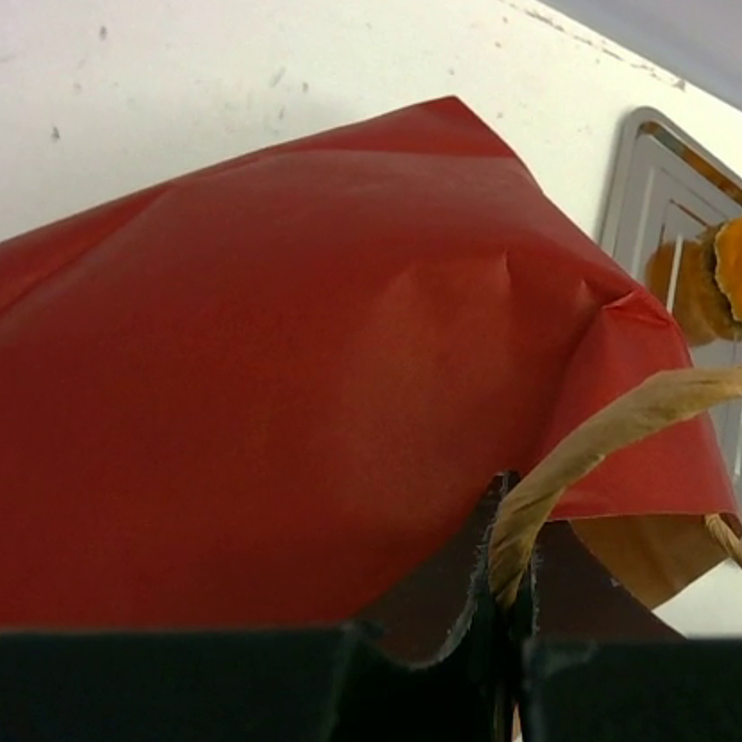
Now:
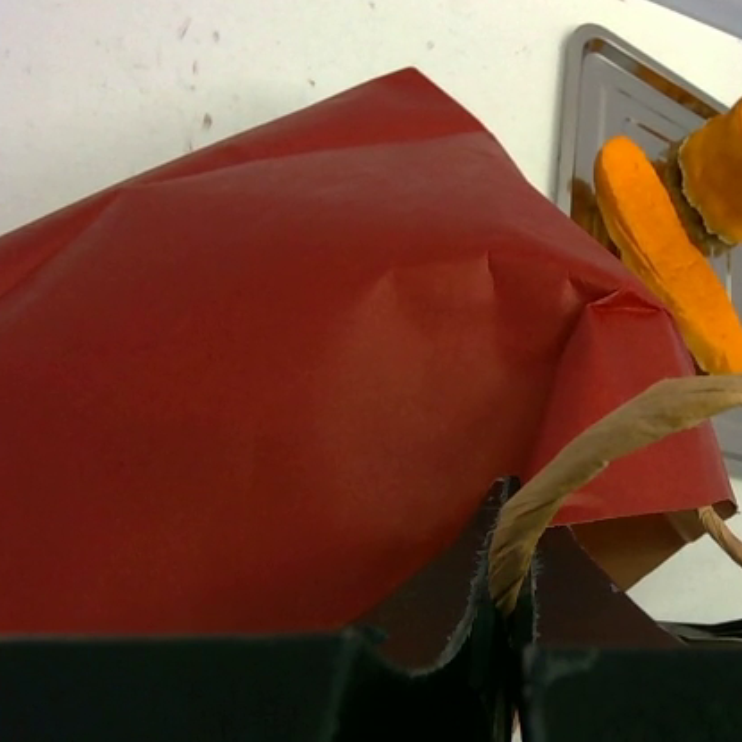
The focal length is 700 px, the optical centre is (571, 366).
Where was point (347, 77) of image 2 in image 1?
hidden
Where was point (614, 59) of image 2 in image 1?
[664, 142]
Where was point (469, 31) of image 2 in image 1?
[536, 104]
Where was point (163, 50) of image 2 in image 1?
[257, 94]
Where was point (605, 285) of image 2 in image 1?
moved
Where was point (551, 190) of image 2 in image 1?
hidden
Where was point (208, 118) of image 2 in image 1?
hidden
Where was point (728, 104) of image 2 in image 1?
out of view
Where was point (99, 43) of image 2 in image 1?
[202, 82]
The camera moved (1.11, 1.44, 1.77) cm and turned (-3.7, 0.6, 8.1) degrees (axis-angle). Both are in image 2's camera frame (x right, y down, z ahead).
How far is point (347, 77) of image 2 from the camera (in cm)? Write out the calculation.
In image 1: hidden, so can't triangulate
Depth by eye: about 43.2 cm
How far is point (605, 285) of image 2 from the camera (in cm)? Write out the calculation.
In image 1: it moved, so can't triangulate
Depth by eye: about 17.3 cm
